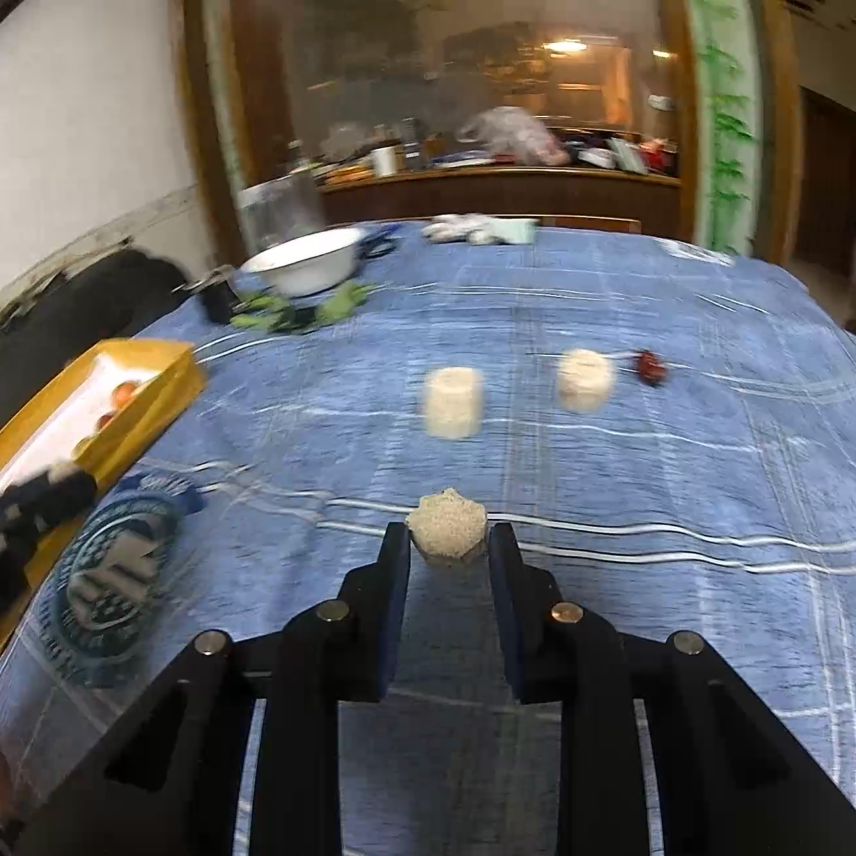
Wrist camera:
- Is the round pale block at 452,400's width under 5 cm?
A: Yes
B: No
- A
